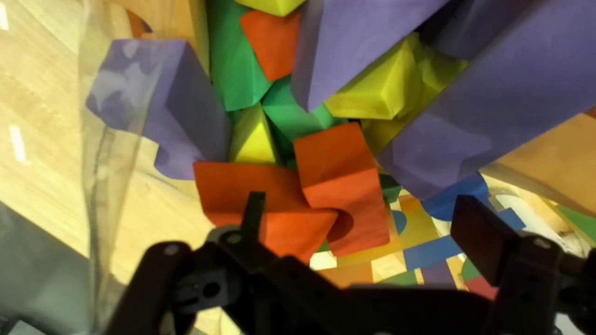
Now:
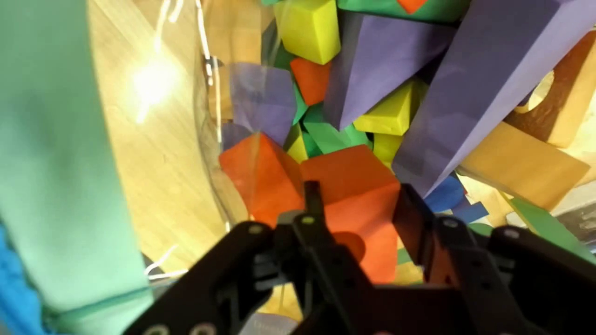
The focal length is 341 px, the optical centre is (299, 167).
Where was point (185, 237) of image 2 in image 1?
hidden
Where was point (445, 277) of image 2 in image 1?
on the gripper
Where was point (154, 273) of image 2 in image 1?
hidden
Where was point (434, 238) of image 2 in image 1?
on the gripper
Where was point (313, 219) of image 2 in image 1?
on the gripper
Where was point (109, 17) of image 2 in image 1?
[49, 28]
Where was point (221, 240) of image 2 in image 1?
on the gripper
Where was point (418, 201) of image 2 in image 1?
on the gripper
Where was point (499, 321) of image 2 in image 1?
on the gripper
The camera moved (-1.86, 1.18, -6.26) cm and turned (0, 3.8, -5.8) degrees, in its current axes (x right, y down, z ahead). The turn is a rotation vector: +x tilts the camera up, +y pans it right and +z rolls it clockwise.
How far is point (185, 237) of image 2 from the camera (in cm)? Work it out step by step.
In image 1: hidden, so can't triangulate
Depth ~ 42.1 cm
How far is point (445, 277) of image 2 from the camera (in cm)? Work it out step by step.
In image 1: it moves with the camera, so can't triangulate
Depth ~ 10.2 cm
